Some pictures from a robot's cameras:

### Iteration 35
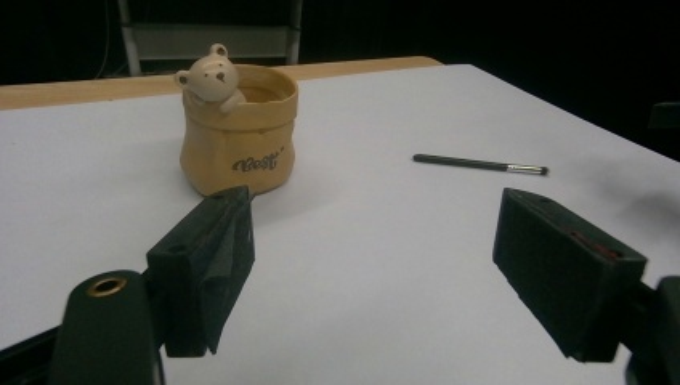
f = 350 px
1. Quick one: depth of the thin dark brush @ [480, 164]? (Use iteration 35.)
Approximately 35.9 centimetres
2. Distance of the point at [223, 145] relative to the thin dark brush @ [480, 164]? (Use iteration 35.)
Approximately 25.8 centimetres

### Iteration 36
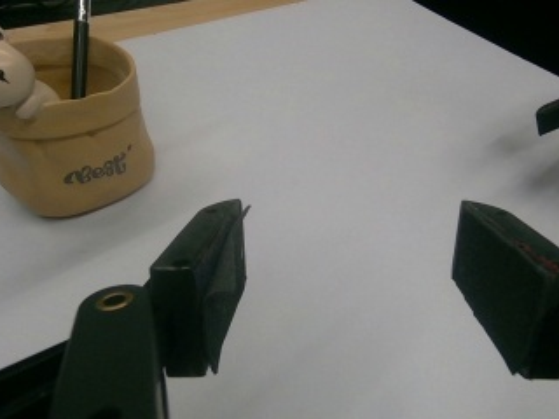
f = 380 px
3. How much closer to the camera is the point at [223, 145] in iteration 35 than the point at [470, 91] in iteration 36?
17.6 centimetres
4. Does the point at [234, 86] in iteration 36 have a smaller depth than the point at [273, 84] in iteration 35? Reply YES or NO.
NO
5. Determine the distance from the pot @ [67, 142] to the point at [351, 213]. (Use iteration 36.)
Approximately 17.6 centimetres
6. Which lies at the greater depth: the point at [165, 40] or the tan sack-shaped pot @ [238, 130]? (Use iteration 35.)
The point at [165, 40]
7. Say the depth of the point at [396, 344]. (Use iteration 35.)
Approximately 19.2 centimetres
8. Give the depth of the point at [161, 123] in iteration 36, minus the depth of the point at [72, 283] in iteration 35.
12.1 centimetres
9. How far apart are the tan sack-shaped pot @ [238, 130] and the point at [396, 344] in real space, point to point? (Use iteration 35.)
Approximately 16.0 centimetres
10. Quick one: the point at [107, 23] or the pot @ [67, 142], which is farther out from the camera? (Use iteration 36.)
The point at [107, 23]
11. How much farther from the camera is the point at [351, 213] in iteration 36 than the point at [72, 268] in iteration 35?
7.5 centimetres
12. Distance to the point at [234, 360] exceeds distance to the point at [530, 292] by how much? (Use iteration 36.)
Approximately 12.5 centimetres
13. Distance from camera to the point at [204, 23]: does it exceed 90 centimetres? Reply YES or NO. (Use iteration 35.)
YES
